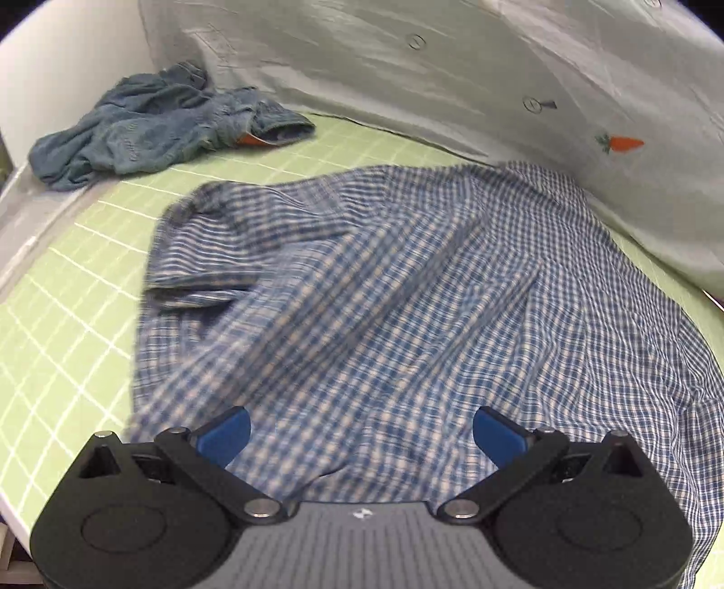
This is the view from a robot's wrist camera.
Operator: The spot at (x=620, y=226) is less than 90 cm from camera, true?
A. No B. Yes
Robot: B.
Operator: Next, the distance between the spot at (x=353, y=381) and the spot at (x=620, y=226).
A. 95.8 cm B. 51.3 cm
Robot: B.
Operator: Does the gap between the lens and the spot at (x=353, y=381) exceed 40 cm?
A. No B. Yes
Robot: A.
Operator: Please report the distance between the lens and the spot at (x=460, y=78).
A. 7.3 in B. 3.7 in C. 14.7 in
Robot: C.
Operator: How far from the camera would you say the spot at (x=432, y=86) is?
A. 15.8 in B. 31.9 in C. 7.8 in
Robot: A.
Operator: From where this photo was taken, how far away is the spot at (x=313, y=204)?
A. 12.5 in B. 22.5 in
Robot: A.
